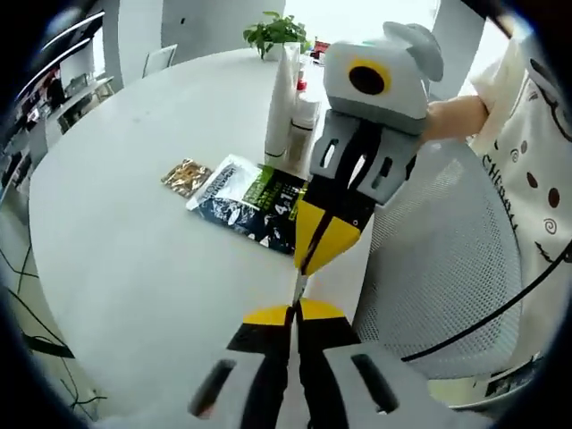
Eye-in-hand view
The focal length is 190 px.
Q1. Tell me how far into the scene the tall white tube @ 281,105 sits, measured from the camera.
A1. 18.8 centimetres

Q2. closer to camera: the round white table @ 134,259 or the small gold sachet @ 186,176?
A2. The round white table

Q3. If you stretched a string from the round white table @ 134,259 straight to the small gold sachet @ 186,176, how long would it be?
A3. 14.1 centimetres

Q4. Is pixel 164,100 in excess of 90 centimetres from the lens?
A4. No

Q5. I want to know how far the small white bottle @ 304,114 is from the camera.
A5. 20.6 centimetres

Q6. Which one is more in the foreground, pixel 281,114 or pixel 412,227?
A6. Pixel 281,114

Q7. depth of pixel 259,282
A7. 18.5 centimetres

